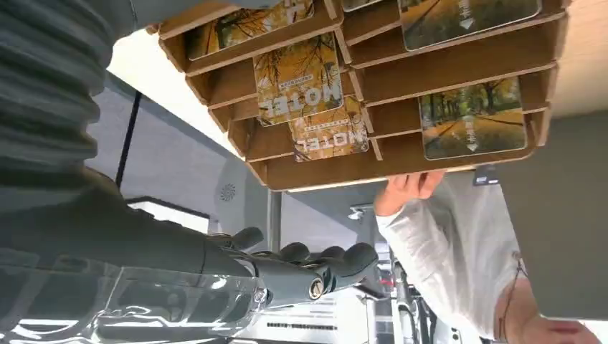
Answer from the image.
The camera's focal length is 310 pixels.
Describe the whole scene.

The view is upside down, with a brown divided rack holding several printed cards across the top and a dark robotic gripper with a ribbed sleeve reaching in from the left. A person in a white top has a hand on the edge of the rack. Behind them is an indoor room with grey surfaces and some equipment.

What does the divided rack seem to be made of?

It seems to be made of wood.

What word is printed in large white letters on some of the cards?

The word "HOTEL" or "MOTEL" seems to be printed on them, though it appears upside down.

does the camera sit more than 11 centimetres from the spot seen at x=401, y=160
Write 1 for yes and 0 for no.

1

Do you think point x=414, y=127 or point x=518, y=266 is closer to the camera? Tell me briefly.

Point x=414, y=127 sits closer.

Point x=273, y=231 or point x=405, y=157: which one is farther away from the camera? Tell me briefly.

Point x=273, y=231 is deeper.

